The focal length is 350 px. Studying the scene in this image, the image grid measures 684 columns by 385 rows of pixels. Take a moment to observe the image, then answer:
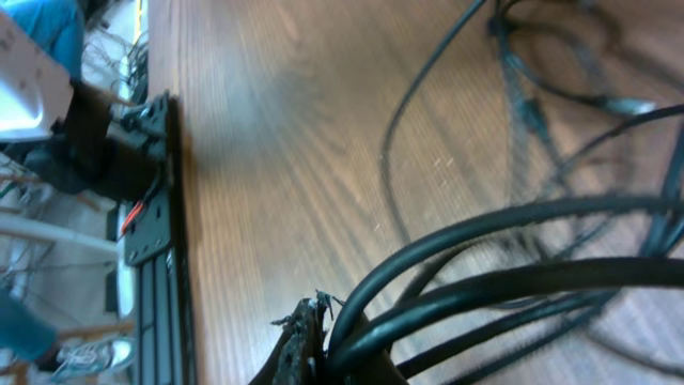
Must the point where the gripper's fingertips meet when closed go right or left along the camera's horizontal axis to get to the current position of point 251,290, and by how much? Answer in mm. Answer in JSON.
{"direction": "left", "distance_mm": 82}

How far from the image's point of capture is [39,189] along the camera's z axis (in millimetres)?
2482

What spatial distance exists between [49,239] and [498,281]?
2.08 m

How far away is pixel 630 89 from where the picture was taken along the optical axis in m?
0.24

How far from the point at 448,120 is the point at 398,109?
50mm

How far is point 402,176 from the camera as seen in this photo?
0.30 metres

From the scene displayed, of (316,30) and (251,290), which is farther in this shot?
(316,30)

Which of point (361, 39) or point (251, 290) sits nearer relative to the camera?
point (251, 290)

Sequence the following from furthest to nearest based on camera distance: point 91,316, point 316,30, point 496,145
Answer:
1. point 91,316
2. point 316,30
3. point 496,145

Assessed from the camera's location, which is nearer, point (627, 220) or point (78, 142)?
point (627, 220)

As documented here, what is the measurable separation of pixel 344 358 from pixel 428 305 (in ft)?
0.06

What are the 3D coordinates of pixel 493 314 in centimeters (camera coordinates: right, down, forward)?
(10.2, 8.2, 22.8)

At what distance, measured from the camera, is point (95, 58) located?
8.344 feet

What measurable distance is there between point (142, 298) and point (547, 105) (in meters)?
0.41

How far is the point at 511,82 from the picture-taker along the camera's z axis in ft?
0.94

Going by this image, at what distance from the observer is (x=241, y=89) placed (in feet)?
1.48

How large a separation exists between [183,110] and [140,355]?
321mm

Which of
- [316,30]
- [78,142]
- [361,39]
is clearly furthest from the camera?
[316,30]

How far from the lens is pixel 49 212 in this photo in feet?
7.78

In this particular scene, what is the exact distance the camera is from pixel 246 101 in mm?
435

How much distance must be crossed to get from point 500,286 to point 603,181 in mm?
228

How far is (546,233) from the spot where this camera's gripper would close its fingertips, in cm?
16.7

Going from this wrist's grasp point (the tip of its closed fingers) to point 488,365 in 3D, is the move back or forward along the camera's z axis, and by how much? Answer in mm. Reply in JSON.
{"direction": "forward", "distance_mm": 126}

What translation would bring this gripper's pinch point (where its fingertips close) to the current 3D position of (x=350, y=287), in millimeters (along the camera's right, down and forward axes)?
(9, 43, 188)

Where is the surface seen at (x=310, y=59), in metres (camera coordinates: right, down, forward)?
(-0.034, -0.157, 0.411)

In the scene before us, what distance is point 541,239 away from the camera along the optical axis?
20.6cm

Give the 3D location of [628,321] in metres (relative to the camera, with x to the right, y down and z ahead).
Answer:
(0.168, 0.076, 0.199)
